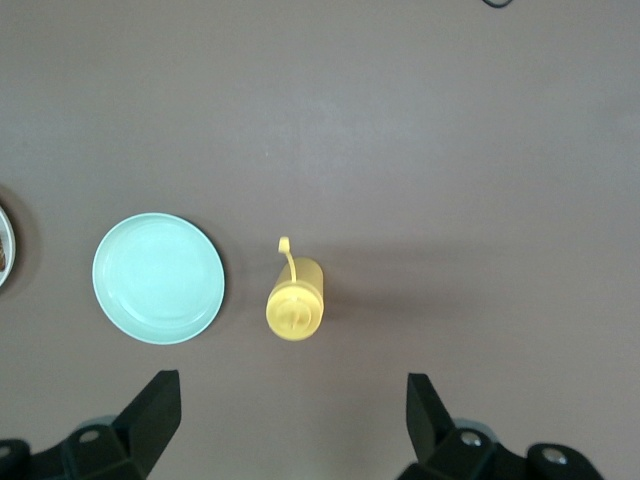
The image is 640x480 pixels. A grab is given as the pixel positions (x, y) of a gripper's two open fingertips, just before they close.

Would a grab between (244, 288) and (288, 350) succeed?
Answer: No

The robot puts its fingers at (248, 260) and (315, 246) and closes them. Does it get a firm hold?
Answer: No

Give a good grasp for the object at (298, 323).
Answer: [[279, 267], [320, 332]]

